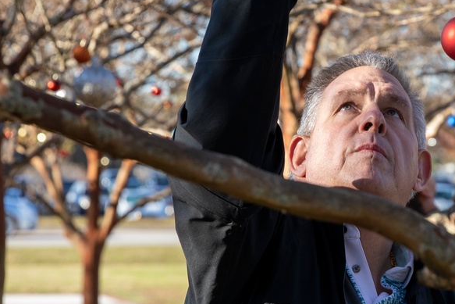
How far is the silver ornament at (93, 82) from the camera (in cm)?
457.4
